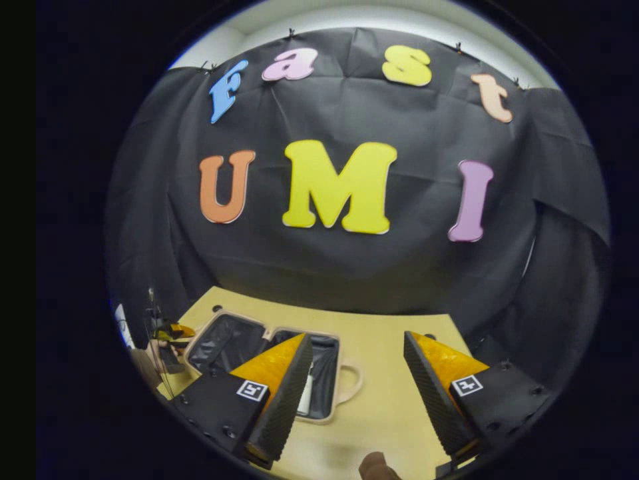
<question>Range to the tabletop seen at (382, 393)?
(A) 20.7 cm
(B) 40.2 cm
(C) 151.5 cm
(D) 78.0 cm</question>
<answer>B</answer>
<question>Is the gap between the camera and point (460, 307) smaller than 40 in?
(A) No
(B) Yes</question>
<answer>B</answer>
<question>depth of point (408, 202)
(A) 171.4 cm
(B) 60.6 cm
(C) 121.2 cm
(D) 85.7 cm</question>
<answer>B</answer>
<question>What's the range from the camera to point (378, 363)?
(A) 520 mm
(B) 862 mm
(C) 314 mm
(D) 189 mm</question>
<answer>A</answer>
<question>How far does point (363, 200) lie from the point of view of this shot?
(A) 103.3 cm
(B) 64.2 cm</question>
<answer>B</answer>
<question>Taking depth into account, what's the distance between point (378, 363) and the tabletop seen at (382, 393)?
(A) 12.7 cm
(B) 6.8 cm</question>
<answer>A</answer>
